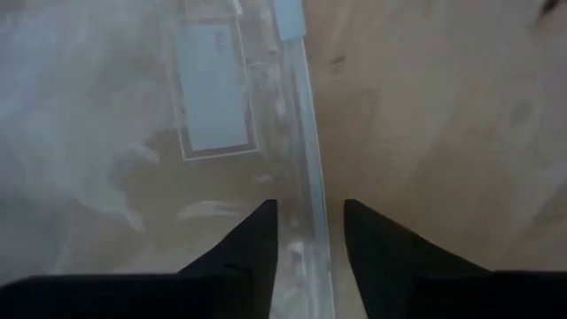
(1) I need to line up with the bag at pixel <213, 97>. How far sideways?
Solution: Left by 37 millimeters.
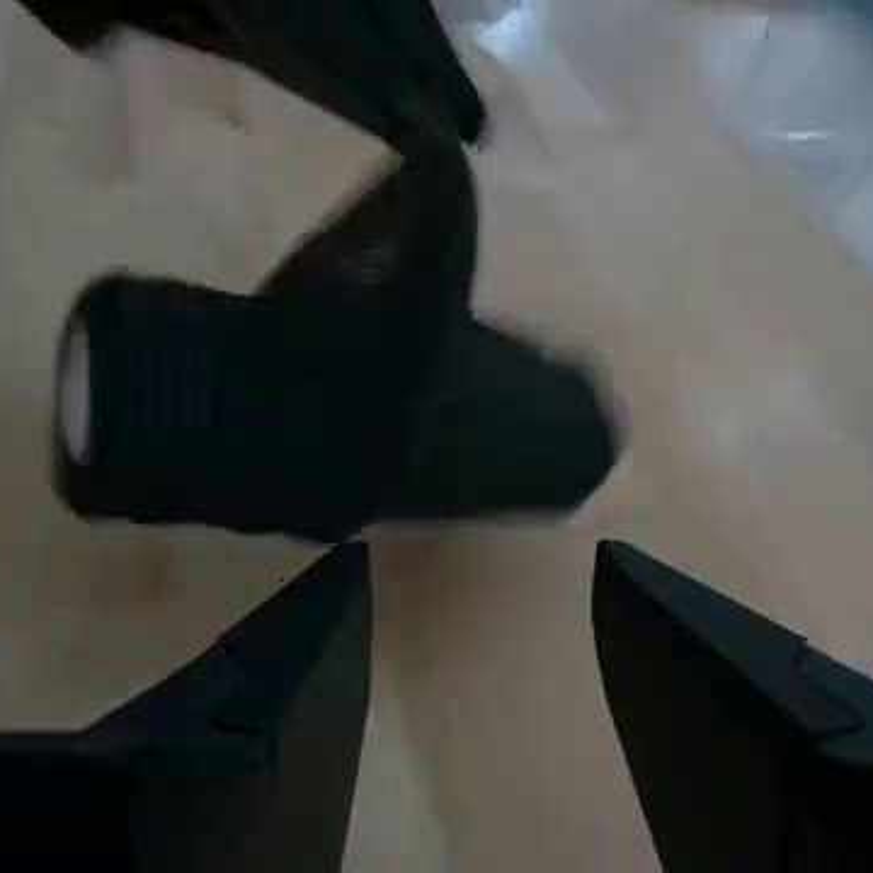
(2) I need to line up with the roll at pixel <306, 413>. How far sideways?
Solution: Left by 26 millimeters.
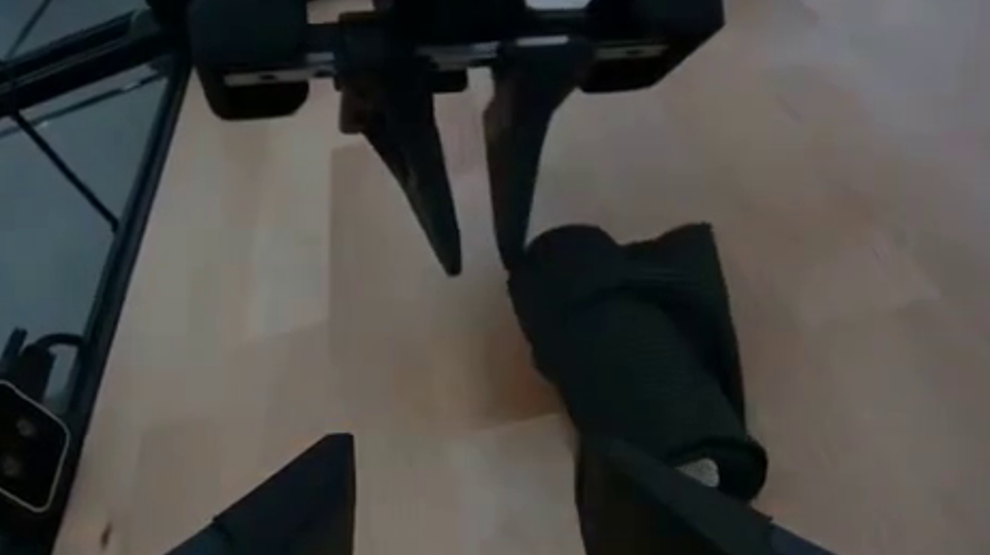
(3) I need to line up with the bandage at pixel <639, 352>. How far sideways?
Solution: Right by 60 millimeters.
